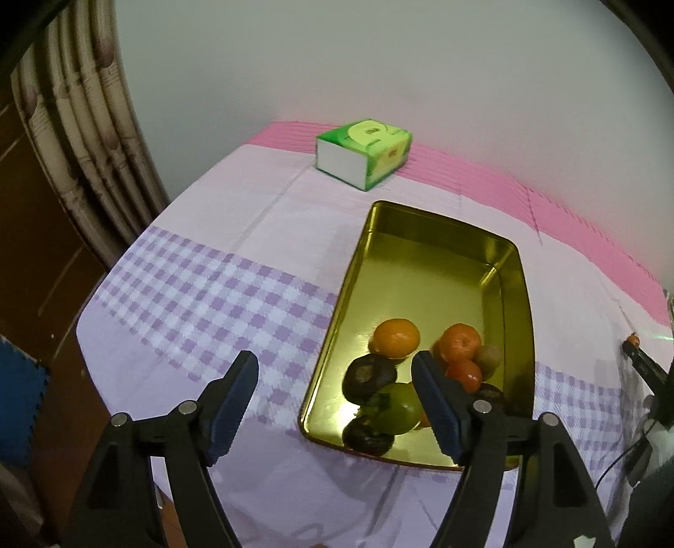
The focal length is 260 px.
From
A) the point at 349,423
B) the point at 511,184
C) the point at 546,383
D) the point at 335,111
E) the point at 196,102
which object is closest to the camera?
the point at 349,423

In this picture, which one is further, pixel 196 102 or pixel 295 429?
pixel 196 102

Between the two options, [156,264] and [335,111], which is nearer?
[156,264]

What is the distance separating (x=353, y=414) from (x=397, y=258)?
6.59 inches

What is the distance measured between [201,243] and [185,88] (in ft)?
1.989

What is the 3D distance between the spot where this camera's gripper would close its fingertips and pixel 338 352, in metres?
0.089

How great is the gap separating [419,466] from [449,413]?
9.3 cm

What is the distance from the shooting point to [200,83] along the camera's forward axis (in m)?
0.465

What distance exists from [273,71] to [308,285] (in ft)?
1.666

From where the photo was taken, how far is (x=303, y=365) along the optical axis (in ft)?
0.697

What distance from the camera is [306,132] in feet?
1.516

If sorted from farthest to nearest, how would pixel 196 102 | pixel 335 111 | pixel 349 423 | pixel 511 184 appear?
pixel 196 102 → pixel 335 111 → pixel 511 184 → pixel 349 423

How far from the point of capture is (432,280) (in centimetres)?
26.3

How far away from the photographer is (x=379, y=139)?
0.323 metres

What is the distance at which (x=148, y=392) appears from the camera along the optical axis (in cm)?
18.3

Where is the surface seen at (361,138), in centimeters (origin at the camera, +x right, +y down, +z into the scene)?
(3.6, -20.8, 32.1)

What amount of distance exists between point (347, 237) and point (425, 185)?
7.07 inches

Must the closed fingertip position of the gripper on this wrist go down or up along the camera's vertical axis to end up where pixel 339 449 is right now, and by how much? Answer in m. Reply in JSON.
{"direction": "down", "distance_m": 0.065}

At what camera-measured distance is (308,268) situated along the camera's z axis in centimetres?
26.7

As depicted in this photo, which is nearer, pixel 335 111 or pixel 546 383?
pixel 546 383

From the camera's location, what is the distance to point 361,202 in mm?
333

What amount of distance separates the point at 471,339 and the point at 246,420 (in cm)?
19.7

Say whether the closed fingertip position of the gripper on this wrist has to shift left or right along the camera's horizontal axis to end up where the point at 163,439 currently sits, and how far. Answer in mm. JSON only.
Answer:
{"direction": "left", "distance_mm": 54}

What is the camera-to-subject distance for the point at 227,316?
9.17 inches

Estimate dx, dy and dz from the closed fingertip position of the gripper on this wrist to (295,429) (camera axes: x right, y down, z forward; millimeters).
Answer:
(-31, 78, 51)

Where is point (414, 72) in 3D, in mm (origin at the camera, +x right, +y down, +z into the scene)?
(142, -386, 335)

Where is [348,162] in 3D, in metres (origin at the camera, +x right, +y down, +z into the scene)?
(0.017, -0.171, 0.330)
